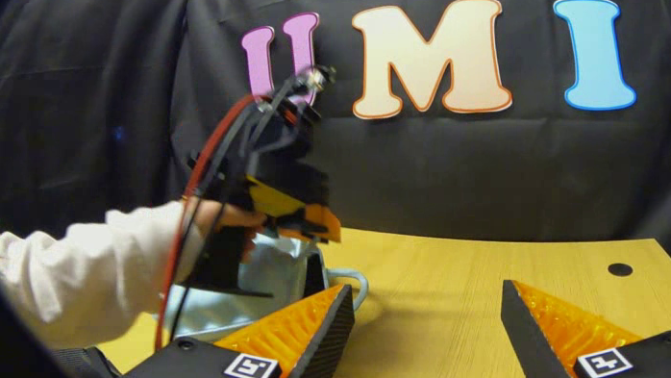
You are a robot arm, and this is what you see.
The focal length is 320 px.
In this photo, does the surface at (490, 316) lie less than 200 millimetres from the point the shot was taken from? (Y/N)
N
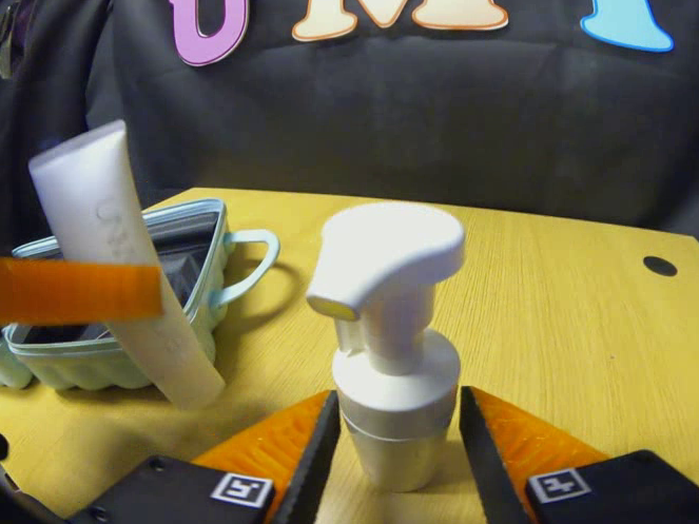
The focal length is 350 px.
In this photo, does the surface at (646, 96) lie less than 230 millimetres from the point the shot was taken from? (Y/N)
N
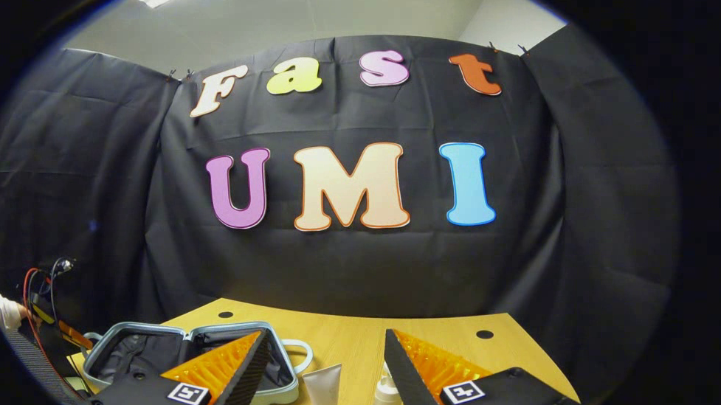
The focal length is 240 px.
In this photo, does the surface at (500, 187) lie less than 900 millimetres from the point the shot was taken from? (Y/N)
Y
